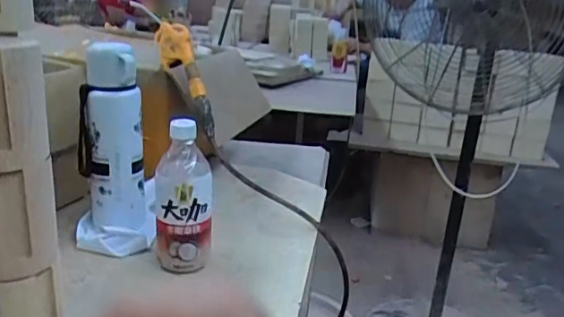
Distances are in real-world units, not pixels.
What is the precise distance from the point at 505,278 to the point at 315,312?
1247 mm

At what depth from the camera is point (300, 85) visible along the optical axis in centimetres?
198.2

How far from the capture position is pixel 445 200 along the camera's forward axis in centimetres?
232.8

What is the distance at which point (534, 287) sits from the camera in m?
2.040

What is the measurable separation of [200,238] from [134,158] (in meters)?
0.153

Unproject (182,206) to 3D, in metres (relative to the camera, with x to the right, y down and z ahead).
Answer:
(-0.116, 0.056, 0.624)

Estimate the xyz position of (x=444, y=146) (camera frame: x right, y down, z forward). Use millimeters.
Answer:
(678, -50, 2234)

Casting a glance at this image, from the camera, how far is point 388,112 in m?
2.255

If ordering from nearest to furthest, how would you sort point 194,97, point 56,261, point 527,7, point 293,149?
point 56,261 < point 194,97 < point 293,149 < point 527,7

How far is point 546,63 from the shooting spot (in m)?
1.499

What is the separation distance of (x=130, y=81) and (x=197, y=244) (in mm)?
227

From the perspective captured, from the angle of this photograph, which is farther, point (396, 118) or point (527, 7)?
point (396, 118)

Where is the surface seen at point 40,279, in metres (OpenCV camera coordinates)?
(-0.215, 0.108, 0.477)

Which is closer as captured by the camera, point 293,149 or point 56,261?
point 56,261

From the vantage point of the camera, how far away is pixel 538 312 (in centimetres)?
188.0

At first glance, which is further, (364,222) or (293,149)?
(364,222)

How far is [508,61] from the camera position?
4.926 ft

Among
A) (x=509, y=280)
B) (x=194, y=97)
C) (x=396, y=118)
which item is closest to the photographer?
(x=194, y=97)

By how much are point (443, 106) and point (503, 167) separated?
2.779 ft

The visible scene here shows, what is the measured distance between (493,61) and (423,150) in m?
0.714

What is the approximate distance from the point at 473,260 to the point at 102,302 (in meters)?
1.807

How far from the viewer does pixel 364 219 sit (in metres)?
2.370

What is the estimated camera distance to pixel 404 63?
1.471 m
